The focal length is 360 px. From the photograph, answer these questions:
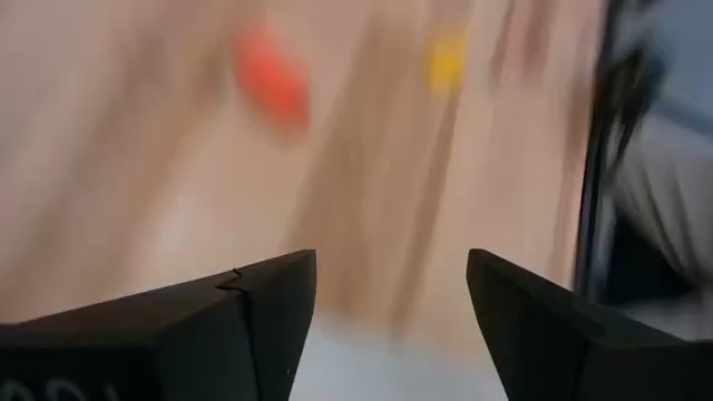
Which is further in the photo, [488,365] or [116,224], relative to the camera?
[488,365]

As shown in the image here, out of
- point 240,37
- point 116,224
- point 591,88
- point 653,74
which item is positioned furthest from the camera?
point 591,88

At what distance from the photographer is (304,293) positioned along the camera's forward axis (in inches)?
3.55

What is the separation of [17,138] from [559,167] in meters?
0.43

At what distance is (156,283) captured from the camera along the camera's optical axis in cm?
23.8

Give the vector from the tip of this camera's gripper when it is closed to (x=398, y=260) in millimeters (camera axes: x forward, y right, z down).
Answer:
(168, 19, 24)

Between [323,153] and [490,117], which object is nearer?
[323,153]

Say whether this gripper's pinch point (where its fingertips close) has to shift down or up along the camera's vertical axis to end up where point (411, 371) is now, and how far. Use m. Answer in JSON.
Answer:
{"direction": "down", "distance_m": 0.102}

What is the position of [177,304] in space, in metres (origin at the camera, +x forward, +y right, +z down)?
(0.054, -0.027, 0.015)

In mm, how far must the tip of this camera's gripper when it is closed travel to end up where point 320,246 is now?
163

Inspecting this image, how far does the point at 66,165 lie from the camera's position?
24.5 centimetres

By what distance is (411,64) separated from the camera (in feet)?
1.07

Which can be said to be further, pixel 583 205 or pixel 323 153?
pixel 583 205

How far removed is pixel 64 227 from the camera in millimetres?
235

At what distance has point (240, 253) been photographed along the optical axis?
25.4 cm

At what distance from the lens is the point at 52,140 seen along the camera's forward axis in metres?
0.25

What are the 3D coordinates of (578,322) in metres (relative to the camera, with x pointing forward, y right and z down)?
(0.063, 0.038, 0.021)

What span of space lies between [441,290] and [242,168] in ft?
0.58

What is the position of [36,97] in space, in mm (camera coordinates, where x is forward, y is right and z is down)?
(252, -229, -75)

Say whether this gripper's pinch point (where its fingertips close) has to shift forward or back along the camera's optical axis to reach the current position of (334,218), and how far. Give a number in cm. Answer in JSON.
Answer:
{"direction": "forward", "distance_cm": 16.5}

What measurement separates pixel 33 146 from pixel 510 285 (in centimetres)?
30.9

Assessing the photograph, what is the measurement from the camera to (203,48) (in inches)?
11.30

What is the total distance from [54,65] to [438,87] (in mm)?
300

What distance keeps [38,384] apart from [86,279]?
24.4 centimetres

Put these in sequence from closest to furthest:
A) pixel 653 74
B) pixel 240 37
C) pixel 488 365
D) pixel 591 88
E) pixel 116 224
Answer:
pixel 116 224 → pixel 488 365 → pixel 240 37 → pixel 653 74 → pixel 591 88

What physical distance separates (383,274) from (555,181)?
184 millimetres

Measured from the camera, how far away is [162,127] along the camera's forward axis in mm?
265
